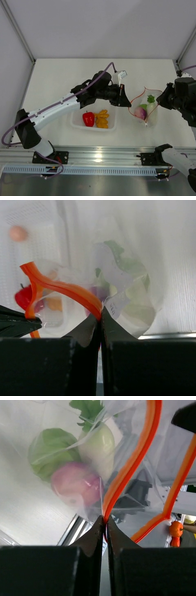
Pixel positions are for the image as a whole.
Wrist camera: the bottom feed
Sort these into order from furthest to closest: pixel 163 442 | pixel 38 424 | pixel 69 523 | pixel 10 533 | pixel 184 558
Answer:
pixel 163 442, pixel 69 523, pixel 38 424, pixel 10 533, pixel 184 558

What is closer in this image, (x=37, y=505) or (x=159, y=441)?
(x=37, y=505)

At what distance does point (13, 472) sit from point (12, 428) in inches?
3.54

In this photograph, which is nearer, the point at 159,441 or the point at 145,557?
the point at 145,557

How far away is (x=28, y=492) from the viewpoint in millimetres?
347

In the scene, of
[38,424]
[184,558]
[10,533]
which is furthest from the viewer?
[38,424]

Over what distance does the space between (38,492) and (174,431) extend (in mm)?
490

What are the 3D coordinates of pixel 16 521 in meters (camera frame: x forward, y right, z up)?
(0.330, -0.167, -0.047)

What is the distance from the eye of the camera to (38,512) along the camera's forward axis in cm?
36.1

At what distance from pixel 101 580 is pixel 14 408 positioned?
1.619 ft

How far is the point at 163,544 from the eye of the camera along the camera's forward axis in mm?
755

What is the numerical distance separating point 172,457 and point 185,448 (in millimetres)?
64

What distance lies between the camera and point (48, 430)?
38.5 cm

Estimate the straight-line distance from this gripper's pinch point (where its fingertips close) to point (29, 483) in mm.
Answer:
256

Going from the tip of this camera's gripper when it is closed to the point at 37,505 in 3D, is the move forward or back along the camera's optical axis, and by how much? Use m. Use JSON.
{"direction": "forward", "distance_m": 0.211}

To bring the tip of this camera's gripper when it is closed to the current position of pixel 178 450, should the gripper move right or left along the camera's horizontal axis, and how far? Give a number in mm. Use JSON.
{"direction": "right", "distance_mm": 302}

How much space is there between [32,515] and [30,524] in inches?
0.77

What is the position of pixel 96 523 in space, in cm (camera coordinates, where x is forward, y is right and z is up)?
(11.9, -0.1, -1.9)

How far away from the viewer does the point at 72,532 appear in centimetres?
42.2

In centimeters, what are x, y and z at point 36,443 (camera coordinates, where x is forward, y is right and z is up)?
(36.2, -14.0, 12.3)

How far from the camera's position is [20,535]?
334mm

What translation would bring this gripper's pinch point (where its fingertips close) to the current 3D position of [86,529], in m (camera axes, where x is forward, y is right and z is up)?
(0.302, -0.038, -0.071)

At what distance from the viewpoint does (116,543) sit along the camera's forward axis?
81 millimetres

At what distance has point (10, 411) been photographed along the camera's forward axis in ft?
1.068

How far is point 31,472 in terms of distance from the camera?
35.2 centimetres

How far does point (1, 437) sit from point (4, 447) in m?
0.019

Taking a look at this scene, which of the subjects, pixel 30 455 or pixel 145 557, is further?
pixel 30 455
